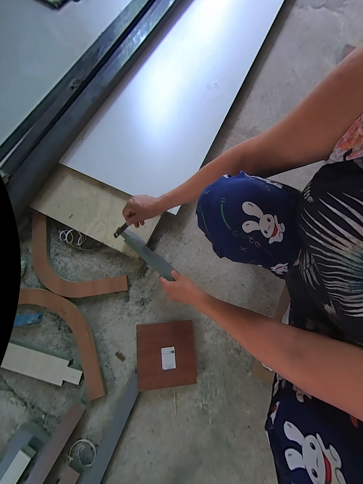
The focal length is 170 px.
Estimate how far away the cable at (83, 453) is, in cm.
49.6
